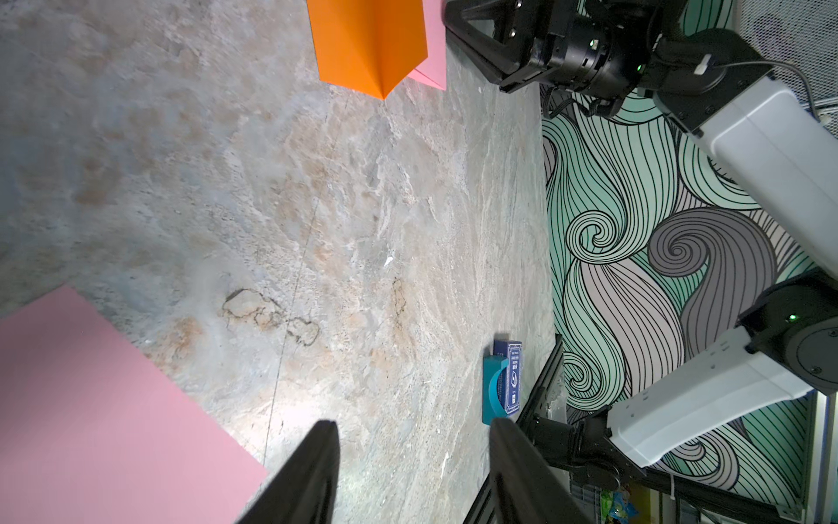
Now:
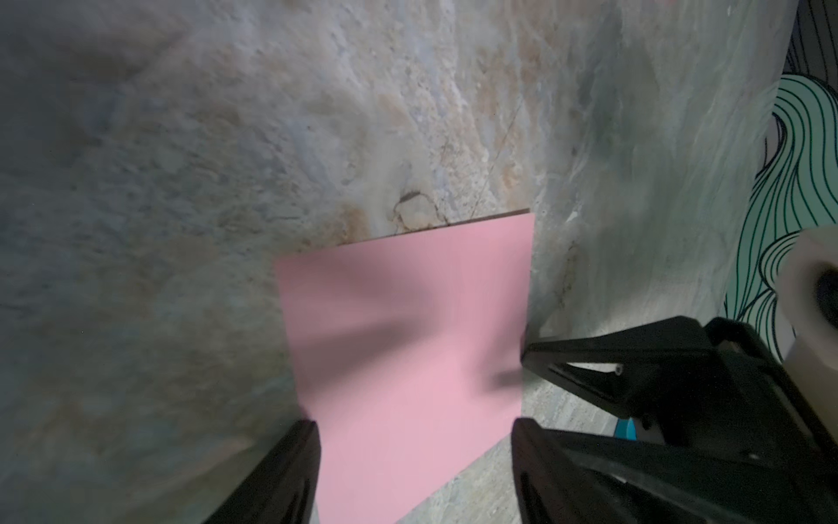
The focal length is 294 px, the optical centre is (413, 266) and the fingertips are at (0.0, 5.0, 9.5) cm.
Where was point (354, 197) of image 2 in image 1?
[183, 311]
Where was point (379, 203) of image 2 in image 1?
[207, 308]
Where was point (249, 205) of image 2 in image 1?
[89, 349]
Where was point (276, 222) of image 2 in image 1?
[116, 351]
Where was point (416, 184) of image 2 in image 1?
[238, 284]
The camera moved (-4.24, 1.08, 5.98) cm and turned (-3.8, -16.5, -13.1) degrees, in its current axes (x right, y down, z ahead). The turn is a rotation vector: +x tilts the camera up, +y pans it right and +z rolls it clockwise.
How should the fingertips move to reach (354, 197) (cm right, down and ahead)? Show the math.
Same point in image 1: (183, 311)
Lens distortion: small
Corrected for the turn = (183, 311) rotated by (3.8, 16.5, 13.1) degrees = (296, 250)
Shift in x = 296 - 354 = -58 px
Pixels from centre = 296 - 413 = -117 px
Depth = (focal length * move right - pixels from centre * move ahead) / shift = (294 * (-4.24) - (-117) * 5.98) / (-58) = (-1246.56 - (-699.66)) / (-58) = -546.9 / (-58) = 9.4 cm
Right of the camera = (x - centre x) * depth / focal length = (354 - 413) * 9.4 / 294 = -1.9 cm
Down from the camera = (y - centre y) * depth / focal length = (197 - 266) * 9.4 / 294 = -2.2 cm
Offset = (right, down, depth) - fingertips = (-1.9, -2.2, 9.4) - (0.0, 5.0, 9.5) = (-1.9, -7.2, -0.1) cm
Between the fingers? no
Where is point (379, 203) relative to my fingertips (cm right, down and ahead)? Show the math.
Same point in image 1: (207, 308)
Lens distortion: small
Corrected for the turn = (207, 308) rotated by (3.8, 16.5, 13.1) degrees = (313, 252)
Shift in x = 313 - 379 = -66 px
Pixels from centre = 313 - 413 = -100 px
Depth = (focal length * move right - pixels from centre * move ahead) / shift = (294 * (-4.24) - (-100) * 5.98) / (-66) = (-1246.56 - (-598)) / (-66) = -648.56 / (-66) = 9.8 cm
Right of the camera = (x - centre x) * depth / focal length = (379 - 413) * 9.8 / 294 = -1.1 cm
Down from the camera = (y - centre y) * depth / focal length = (203 - 266) * 9.8 / 294 = -2.1 cm
Offset = (right, down, depth) - fingertips = (-1.1, -2.1, 9.8) - (0.0, 5.0, 9.5) = (-1.1, -7.1, 0.3) cm
Between the fingers? no
